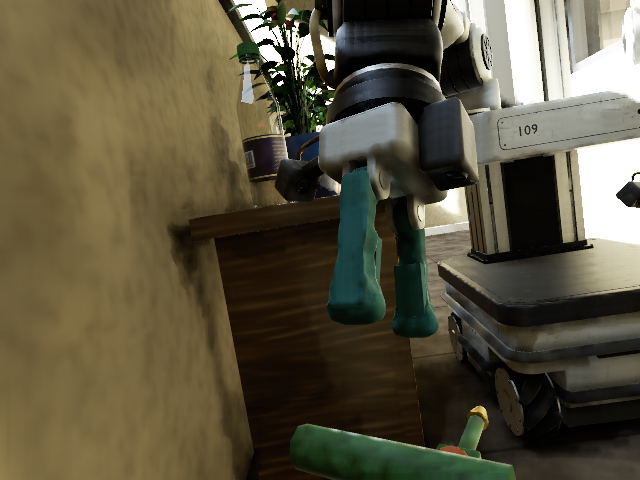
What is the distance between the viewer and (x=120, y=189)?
433mm

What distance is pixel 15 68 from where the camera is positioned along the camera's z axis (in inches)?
12.13

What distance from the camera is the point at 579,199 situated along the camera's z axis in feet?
2.936

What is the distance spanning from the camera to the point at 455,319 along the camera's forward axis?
39.98 inches

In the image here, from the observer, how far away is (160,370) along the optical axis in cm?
45.8

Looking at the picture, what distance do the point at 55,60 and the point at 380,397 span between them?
0.567m

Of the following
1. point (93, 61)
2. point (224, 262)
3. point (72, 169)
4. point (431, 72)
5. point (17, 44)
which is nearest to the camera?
point (431, 72)

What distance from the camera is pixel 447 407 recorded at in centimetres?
81.2

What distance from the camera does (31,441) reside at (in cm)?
27.0

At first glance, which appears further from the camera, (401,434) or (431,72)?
(401,434)

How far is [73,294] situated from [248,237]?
27.9cm

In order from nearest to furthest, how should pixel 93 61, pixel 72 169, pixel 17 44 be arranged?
1. pixel 17 44
2. pixel 72 169
3. pixel 93 61

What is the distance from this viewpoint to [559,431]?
653mm

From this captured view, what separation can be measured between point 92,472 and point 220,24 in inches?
40.94

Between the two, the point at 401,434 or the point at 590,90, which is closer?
the point at 401,434

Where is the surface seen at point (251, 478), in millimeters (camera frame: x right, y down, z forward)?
(-116, 405, 693)

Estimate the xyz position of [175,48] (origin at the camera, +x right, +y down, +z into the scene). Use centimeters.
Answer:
(-24.0, -31.7, 67.6)

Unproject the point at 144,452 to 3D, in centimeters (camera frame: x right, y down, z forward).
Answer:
(-17.3, 20.9, 40.1)

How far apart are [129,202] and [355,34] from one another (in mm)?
327

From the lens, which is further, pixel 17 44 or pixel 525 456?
pixel 525 456

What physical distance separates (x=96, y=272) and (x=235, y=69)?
3.084 feet

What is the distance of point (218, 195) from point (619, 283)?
69.9 centimetres

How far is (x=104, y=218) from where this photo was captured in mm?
395
